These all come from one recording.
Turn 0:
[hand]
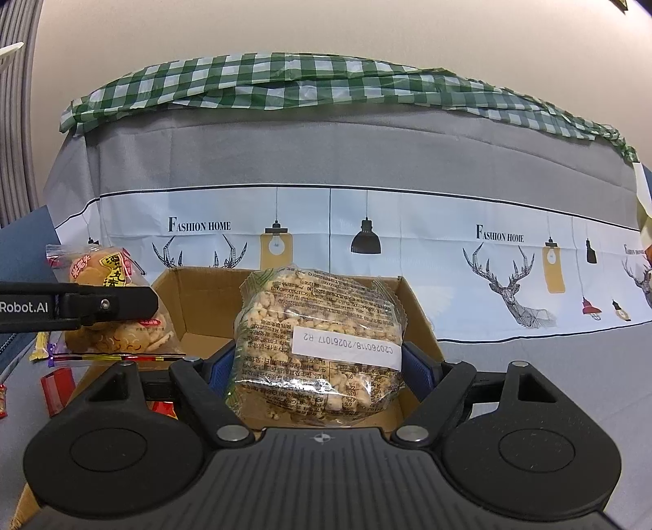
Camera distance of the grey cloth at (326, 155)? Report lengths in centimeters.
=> 53.7 cm.
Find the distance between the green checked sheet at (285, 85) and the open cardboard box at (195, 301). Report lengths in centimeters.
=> 41.8 cm.
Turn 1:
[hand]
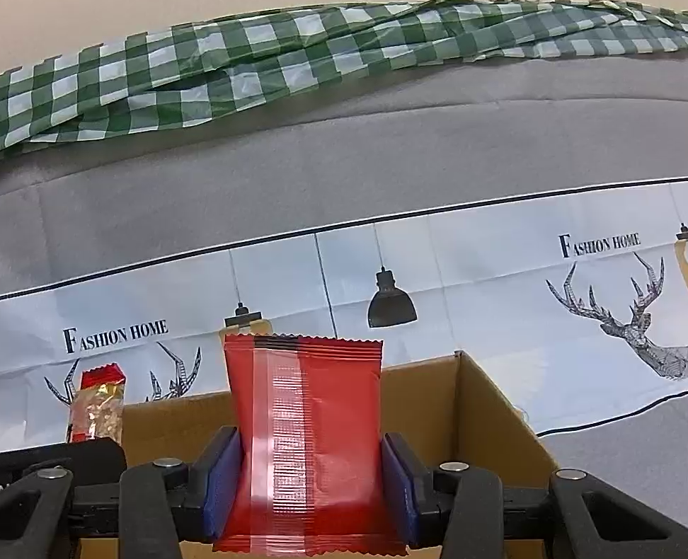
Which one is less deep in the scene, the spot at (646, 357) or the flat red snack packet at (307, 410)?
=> The flat red snack packet at (307, 410).
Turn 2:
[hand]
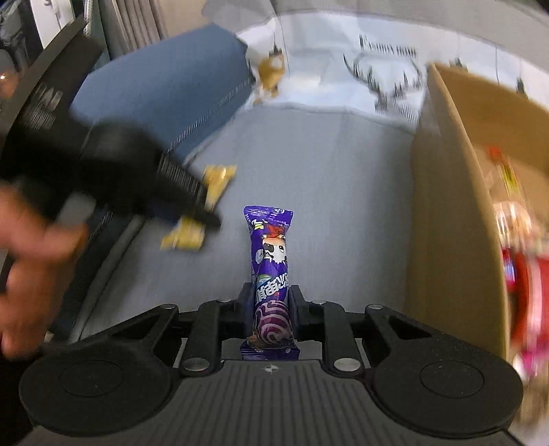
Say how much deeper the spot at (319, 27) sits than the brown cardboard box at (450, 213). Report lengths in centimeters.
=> 27.1 cm.
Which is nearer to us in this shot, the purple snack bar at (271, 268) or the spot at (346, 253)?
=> The purple snack bar at (271, 268).
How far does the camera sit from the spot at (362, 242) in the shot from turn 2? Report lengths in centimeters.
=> 23.1 cm.
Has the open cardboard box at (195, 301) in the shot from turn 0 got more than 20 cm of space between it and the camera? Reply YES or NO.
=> YES.
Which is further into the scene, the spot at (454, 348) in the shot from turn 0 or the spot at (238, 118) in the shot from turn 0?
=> The spot at (238, 118) in the shot from turn 0.
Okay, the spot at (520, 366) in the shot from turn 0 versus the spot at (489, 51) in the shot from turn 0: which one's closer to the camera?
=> The spot at (520, 366) in the shot from turn 0.
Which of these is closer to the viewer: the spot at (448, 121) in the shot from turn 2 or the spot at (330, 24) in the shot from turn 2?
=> The spot at (448, 121) in the shot from turn 2.
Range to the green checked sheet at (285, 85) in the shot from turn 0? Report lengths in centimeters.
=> 48.9 cm.
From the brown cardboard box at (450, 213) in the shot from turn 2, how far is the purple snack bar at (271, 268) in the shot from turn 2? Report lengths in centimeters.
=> 11.3 cm.
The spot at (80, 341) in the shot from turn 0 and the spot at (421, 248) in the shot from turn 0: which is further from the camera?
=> The spot at (421, 248) in the shot from turn 0.
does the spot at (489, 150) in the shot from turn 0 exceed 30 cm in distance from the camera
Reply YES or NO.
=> YES.
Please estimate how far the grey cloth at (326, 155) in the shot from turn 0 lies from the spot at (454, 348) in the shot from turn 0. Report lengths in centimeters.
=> 40.2 cm.
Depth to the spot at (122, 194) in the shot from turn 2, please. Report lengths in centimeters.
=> 12.8 cm.
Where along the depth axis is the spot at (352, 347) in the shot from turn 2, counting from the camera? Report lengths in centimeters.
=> 6.4 cm.
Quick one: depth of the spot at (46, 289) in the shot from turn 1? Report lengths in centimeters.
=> 55.6 cm.
